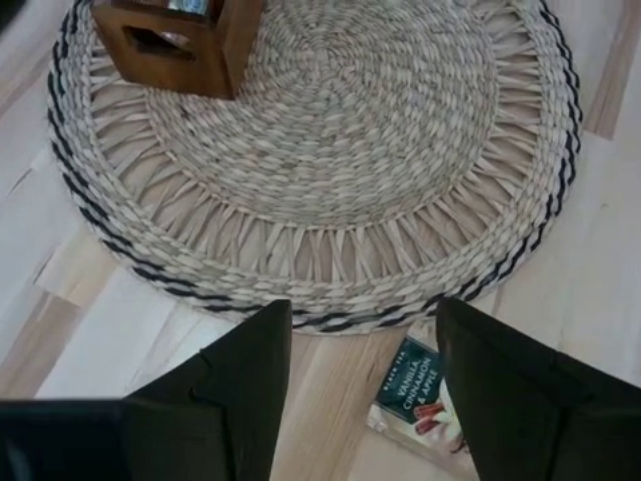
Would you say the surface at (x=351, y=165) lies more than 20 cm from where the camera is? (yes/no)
Yes.
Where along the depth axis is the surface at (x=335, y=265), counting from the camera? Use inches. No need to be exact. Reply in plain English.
The estimated depth of the surface at (x=335, y=265) from the camera is 10 in.
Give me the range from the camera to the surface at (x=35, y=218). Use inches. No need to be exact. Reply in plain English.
From the lens, the surface at (x=35, y=218) is about 11 in away.
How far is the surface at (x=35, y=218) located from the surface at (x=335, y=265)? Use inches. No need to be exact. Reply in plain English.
Taking depth into account, the surface at (x=35, y=218) and the surface at (x=335, y=265) are 7 in apart.
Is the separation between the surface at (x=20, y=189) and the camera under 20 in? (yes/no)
Yes.
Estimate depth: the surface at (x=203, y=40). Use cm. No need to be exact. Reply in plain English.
In camera coordinates, the surface at (x=203, y=40) has a depth of 25 cm.
